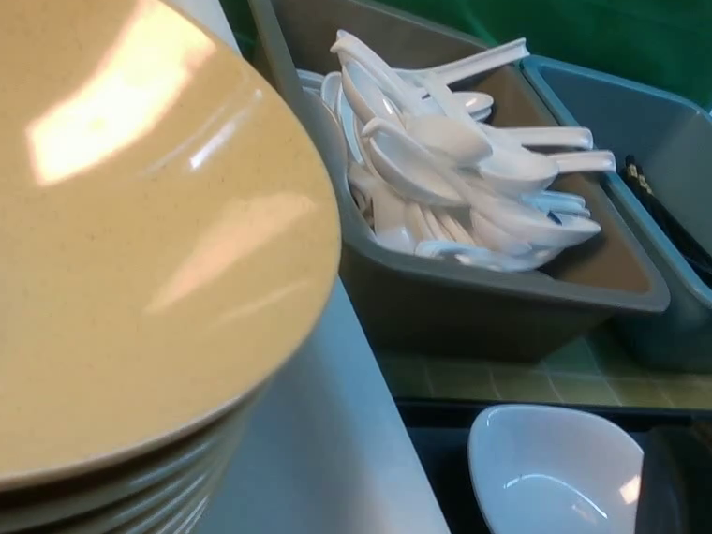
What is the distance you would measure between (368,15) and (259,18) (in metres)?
0.120

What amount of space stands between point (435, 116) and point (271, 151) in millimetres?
260

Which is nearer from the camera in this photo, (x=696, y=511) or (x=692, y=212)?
(x=696, y=511)

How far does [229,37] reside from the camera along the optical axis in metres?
0.382

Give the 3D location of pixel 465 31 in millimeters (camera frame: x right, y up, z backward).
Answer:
(92, 198, -708)

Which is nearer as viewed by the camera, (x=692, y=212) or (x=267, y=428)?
(x=267, y=428)

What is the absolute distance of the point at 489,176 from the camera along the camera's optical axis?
50.4 cm

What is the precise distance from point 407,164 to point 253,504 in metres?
0.283

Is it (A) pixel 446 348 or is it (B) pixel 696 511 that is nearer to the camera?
(B) pixel 696 511

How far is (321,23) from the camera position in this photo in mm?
629

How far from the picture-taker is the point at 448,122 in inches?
19.44

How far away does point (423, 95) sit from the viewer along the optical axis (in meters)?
0.564

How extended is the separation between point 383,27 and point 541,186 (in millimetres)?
205

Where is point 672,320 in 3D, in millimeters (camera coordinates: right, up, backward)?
(210, -36, -554)

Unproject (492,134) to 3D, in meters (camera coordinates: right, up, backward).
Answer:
(0.092, 0.089, -0.565)

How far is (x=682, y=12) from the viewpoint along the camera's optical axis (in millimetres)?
766

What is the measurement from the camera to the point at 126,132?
11.06 inches

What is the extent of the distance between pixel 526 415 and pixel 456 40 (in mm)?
343

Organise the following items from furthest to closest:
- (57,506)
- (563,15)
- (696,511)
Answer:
(563,15)
(57,506)
(696,511)

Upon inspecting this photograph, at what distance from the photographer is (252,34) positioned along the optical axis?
0.609 metres

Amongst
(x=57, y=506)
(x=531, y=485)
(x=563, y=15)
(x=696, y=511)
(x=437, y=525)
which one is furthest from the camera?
(x=563, y=15)

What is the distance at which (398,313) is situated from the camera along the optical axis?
1.532ft

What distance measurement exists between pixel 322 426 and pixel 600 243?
0.355m
